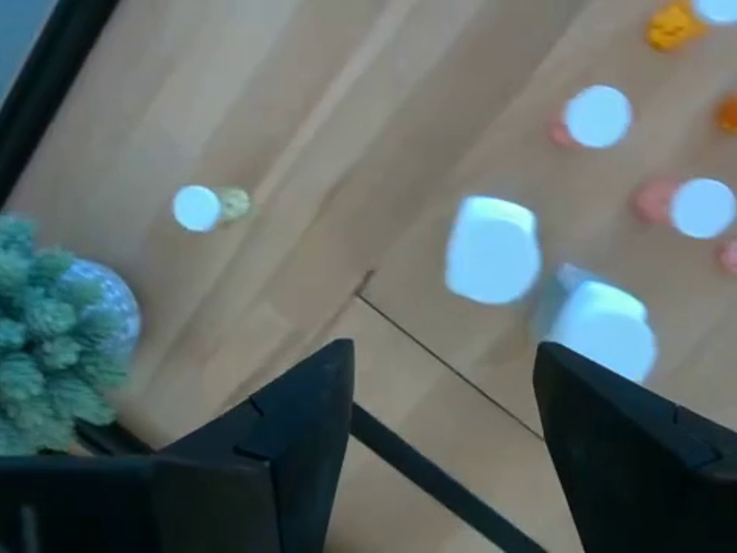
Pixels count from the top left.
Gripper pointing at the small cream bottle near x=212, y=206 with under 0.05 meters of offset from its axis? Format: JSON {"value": false}
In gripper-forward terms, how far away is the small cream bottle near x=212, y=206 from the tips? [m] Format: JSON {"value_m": 0.197}
